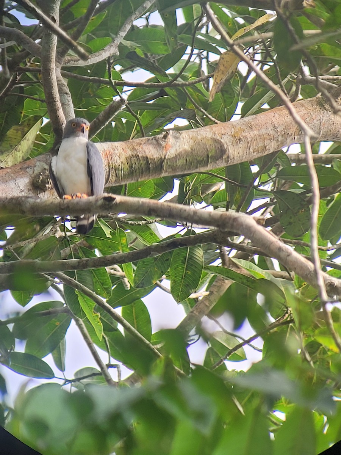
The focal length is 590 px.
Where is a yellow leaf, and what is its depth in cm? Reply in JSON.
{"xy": [232, 59], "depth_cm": 148.6}
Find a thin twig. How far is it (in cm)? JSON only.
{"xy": [122, 82], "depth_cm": 167.2}
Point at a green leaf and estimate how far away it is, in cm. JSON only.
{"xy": [249, 282], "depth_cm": 139.8}
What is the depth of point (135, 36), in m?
1.563
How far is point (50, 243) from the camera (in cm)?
175.4
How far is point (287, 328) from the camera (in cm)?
131.9
